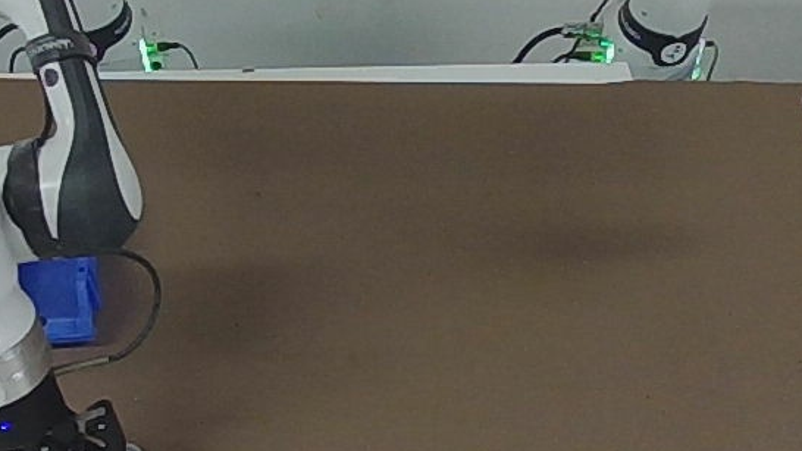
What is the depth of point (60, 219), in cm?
69.2
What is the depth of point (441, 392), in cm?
97.3
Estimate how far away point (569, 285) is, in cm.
105.7
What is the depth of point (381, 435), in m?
0.94
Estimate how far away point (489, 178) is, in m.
1.15
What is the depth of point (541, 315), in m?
1.03
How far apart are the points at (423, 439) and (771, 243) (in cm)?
50.1
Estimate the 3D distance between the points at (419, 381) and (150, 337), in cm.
30.3
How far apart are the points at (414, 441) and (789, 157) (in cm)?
63.5
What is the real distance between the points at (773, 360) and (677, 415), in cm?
13.2
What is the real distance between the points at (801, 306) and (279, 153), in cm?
65.6
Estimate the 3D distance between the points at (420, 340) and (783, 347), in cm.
40.5
